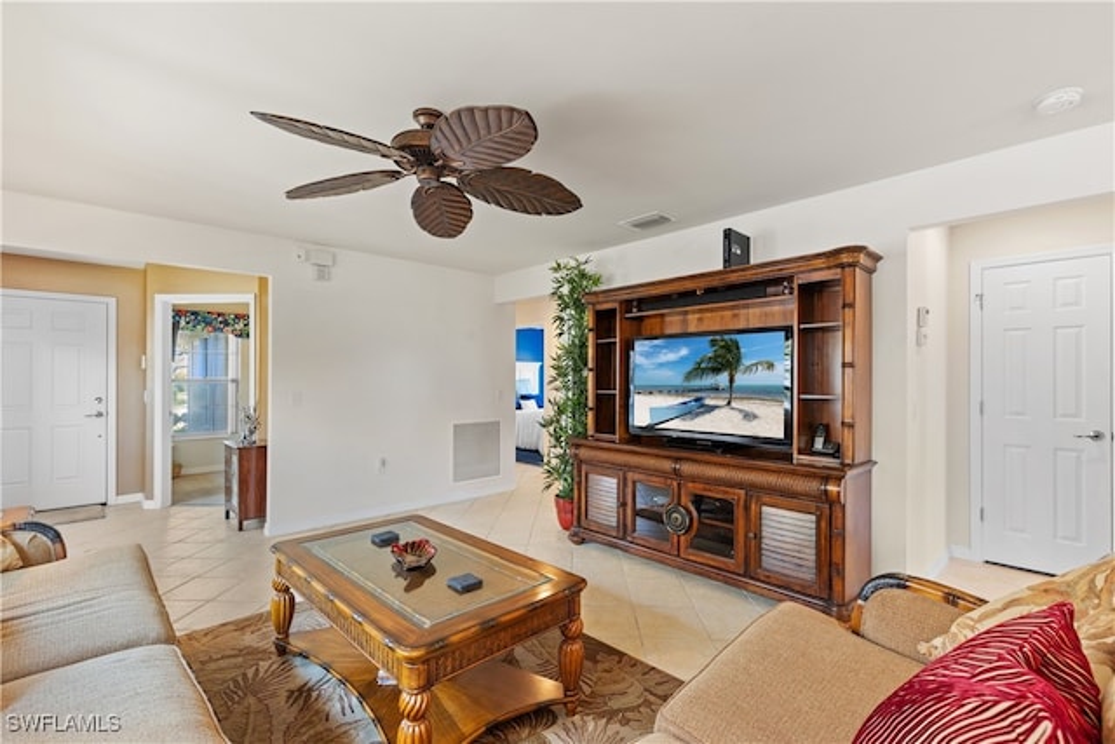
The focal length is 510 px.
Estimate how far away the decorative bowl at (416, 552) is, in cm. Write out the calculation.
Opposite edges: (389, 551), (437, 551)
Physical span ≈ 19.7 cm
Span in the image = 437 - 389 = 48 px
Depth = focal length · physical span / span in the image = 510 · 19.7 / 48 = 209.3 cm
